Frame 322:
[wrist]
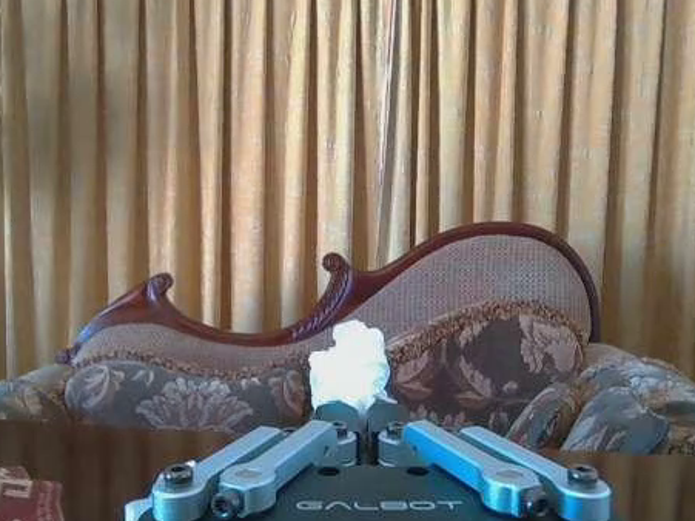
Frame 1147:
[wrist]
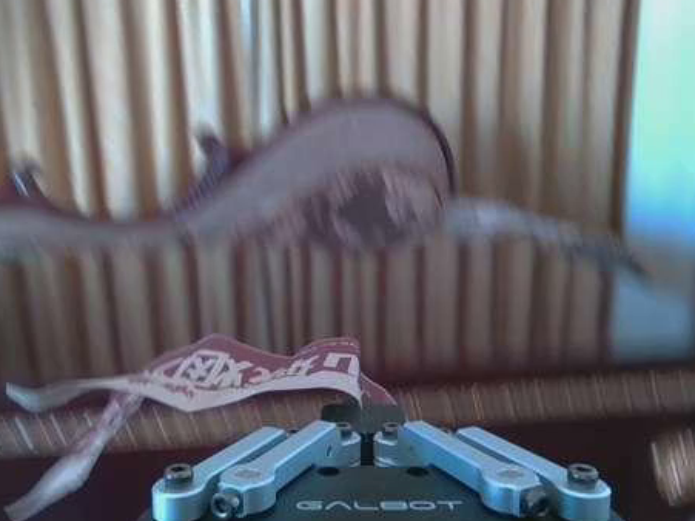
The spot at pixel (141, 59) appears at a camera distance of 2.34 meters.
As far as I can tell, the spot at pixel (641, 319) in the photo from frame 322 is 2.41 meters from the camera.
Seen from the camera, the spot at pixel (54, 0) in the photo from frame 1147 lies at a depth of 2.25 meters.
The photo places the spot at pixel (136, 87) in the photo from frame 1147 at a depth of 2.35 meters.
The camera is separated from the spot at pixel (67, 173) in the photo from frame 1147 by 2.39 meters.
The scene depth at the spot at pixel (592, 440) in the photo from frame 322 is 1.10 meters.
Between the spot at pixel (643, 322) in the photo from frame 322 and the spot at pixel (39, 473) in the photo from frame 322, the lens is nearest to the spot at pixel (39, 473) in the photo from frame 322.
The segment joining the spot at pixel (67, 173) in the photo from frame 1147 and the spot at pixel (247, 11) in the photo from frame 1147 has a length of 0.96 meters.
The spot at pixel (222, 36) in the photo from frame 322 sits 2.42 meters from the camera.
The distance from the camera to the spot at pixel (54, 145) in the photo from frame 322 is 2.48 meters.
